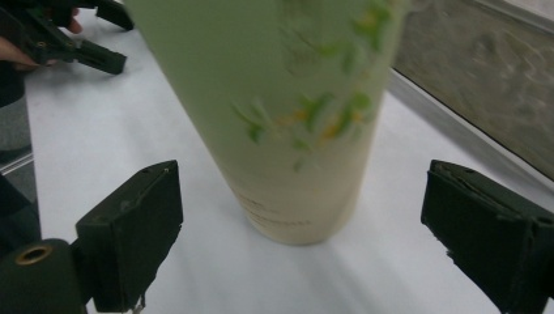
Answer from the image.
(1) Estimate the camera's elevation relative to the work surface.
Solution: Approximately 178 millimeters
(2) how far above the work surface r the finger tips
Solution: Approximately 80 millimeters
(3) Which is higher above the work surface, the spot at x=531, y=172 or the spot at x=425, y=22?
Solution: The spot at x=425, y=22
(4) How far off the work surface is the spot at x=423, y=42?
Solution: Approximately 40 millimeters
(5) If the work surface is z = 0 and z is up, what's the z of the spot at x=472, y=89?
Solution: Approximately 29 millimeters
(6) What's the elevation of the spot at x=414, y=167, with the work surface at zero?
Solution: Approximately 0 millimeters
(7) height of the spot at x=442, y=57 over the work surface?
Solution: Approximately 38 millimeters
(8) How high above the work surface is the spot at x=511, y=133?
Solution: Approximately 18 millimeters
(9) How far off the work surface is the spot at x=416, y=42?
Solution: Approximately 37 millimeters
